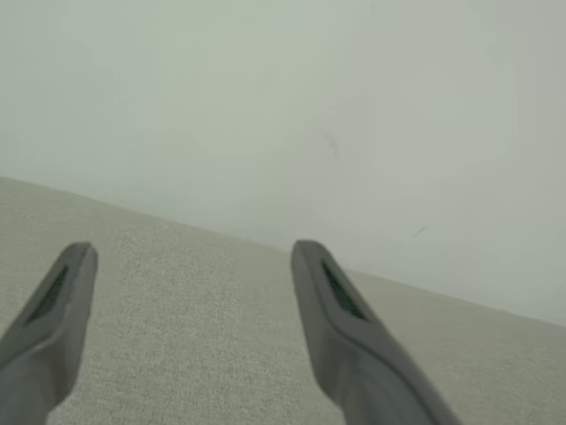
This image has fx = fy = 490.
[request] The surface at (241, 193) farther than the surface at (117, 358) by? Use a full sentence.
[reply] How much farther the surface at (241, 193) is than the surface at (117, 358) from the camera: 15.2 in.
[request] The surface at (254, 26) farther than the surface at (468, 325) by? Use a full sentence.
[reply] How much farther the surface at (254, 26) is than the surface at (468, 325) from the camera: 4.5 in.
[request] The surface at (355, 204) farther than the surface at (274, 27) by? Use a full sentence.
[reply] How much farther the surface at (355, 204) is than the surface at (274, 27) from the camera: 4.4 in.
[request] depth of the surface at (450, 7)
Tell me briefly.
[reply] The depth of the surface at (450, 7) is 23.3 in.
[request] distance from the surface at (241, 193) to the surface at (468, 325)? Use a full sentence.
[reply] A string stretched from the surface at (241, 193) to the surface at (468, 325) would measure 12.2 in.
